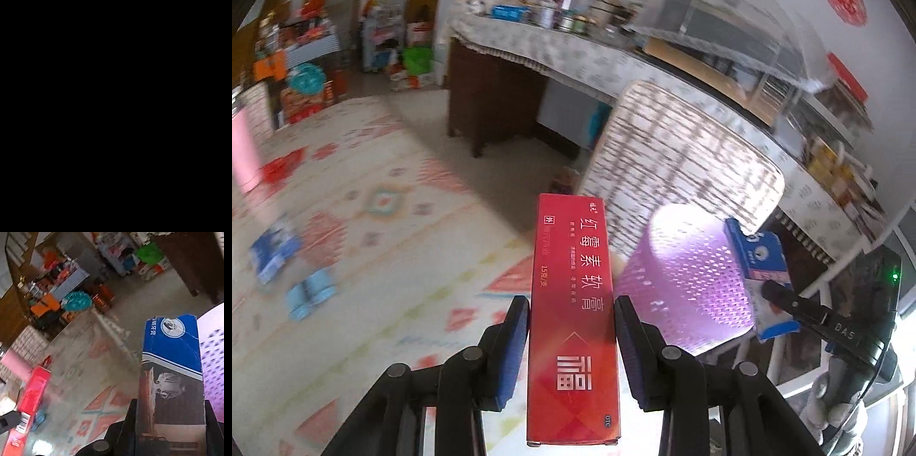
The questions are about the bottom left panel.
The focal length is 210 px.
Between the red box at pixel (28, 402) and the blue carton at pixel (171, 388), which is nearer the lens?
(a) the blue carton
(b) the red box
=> (a) the blue carton
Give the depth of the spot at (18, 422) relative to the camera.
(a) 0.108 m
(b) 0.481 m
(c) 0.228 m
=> (c) 0.228 m
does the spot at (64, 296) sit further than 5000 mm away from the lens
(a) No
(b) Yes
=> (a) No
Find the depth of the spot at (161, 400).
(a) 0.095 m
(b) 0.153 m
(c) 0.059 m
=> (a) 0.095 m
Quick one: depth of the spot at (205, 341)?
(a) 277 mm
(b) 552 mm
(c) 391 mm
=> (a) 277 mm
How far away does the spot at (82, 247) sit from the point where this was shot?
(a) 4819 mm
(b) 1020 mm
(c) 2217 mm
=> (a) 4819 mm
